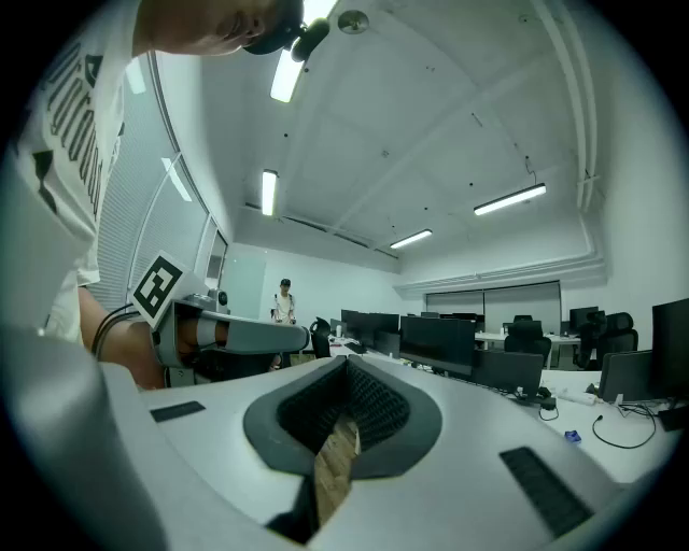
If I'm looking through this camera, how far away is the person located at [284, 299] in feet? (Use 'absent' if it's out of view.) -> 8.1
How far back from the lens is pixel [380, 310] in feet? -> 16.0
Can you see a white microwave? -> no
